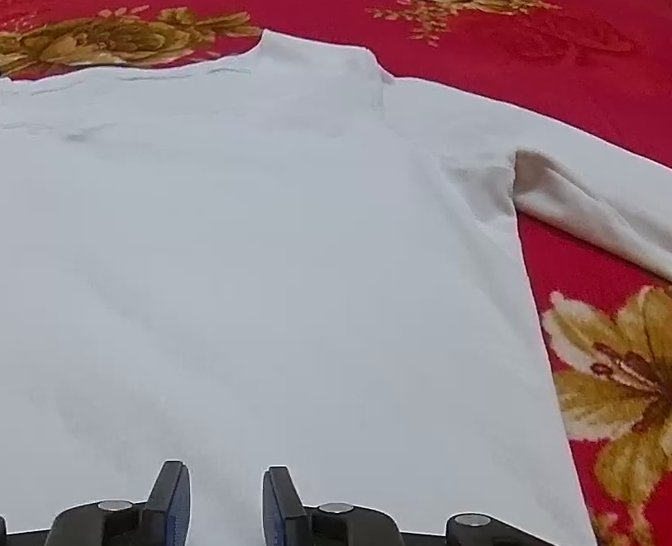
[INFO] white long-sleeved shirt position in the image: (x=134, y=276)
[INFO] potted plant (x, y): Potted plant not found.
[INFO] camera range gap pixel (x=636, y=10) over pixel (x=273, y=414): 61 centimetres.
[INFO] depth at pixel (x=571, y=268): 31 centimetres.
